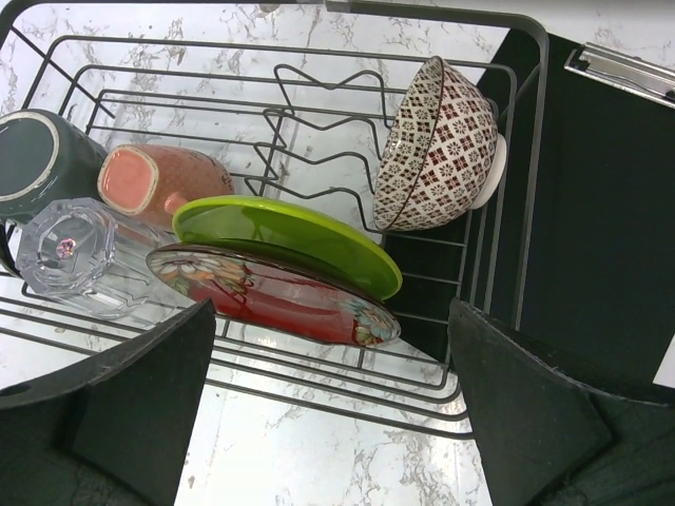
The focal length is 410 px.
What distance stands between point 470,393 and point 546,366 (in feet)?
0.143

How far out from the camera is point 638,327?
0.976 ft

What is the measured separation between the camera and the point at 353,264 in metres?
0.230

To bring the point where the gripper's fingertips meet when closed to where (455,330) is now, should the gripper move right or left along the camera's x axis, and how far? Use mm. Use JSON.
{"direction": "right", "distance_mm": 43}

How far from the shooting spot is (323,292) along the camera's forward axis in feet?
0.816

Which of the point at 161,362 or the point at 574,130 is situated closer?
the point at 161,362

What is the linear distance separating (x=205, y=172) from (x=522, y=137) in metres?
0.263

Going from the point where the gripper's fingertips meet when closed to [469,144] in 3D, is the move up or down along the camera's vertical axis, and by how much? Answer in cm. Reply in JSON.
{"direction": "up", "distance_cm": 8.2}

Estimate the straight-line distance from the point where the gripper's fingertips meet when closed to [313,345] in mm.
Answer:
188

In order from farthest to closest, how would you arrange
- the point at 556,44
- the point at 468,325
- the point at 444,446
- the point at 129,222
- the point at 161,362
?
the point at 556,44, the point at 444,446, the point at 129,222, the point at 468,325, the point at 161,362

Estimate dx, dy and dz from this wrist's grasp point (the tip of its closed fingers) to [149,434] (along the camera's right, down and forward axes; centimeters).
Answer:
(-4.2, 2.2, -5.2)

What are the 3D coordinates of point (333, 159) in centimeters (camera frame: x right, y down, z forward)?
(-0.2, -8.5, 37.1)

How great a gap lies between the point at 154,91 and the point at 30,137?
0.164 m

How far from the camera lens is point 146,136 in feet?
1.340

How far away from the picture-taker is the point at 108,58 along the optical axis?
1.463 ft

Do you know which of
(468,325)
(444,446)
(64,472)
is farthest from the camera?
(444,446)

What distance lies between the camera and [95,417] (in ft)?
0.248

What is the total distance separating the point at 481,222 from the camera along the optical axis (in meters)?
0.326

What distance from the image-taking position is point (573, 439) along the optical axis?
2.83 inches

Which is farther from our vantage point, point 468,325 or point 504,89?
point 504,89

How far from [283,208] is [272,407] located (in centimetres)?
18.6

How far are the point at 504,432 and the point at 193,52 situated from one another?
460 mm

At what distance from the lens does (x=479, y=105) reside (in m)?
0.237

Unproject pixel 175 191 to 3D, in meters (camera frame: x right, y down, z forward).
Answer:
(-0.108, -0.043, 0.279)

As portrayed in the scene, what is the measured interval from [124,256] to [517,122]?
1.075 feet

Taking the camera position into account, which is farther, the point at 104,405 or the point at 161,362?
the point at 161,362

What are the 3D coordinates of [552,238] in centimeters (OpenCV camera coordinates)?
(17.1, -1.2, 32.4)
